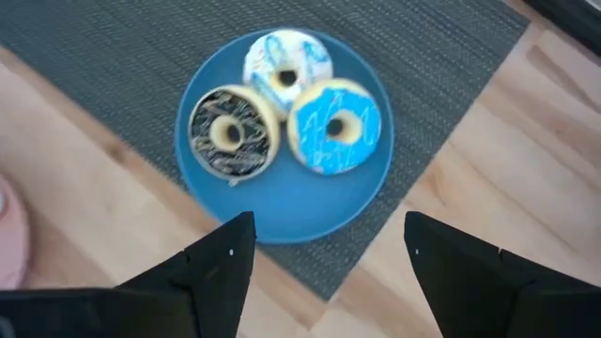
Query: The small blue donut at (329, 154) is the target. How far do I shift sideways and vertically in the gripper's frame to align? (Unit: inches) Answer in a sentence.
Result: The in-plane displacement from the gripper axis to the small blue donut at (329, 154) amounts to 0.5 inches right and 0.9 inches down.
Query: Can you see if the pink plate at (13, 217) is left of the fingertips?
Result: Yep
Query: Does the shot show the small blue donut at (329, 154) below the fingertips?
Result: Nope.
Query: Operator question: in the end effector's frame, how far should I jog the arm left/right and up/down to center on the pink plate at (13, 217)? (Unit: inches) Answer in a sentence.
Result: The sideways and vertical offset from the gripper's axis to the pink plate at (13, 217) is 11.6 inches left and 3.6 inches down.
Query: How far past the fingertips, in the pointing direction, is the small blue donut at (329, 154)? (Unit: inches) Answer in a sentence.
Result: The axial distance from the jaws to the small blue donut at (329, 154) is 6.1 inches.
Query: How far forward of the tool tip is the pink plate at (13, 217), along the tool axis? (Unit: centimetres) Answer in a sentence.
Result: Along the gripper's pointing direction, the pink plate at (13, 217) lies ahead of the fingertips by 16.8 centimetres.
